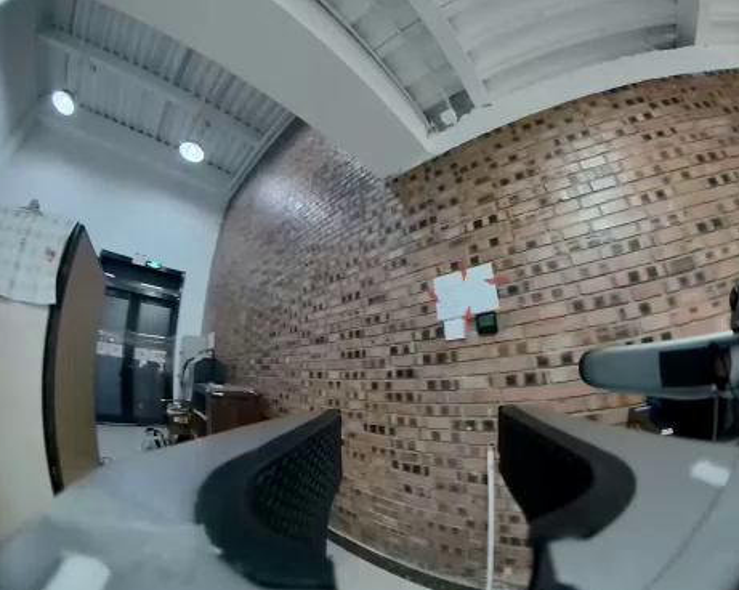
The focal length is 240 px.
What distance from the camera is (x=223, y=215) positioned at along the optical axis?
569.5 cm

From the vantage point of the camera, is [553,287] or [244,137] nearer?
[553,287]

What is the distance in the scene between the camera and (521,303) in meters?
0.841

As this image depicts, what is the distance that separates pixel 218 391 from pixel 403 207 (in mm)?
2037

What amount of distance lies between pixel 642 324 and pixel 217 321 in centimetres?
503.5

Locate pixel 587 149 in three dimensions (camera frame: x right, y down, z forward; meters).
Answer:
(0.927, -0.652, 0.693)

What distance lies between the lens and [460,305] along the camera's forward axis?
3.389 ft

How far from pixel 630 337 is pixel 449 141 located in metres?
1.372

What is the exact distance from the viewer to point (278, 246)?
263.3cm

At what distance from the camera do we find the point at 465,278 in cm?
103.9

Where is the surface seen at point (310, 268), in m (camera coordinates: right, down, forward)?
(-0.493, -0.216, 2.019)

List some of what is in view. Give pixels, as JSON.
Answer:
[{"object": "broom", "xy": [488, 534]}]

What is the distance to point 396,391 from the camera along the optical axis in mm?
1196

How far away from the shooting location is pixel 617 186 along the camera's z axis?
600mm

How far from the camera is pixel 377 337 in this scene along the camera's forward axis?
1.354 m

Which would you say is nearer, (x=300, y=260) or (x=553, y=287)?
(x=553, y=287)

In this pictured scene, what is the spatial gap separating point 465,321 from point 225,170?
7.028 metres

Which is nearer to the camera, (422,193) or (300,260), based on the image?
(422,193)
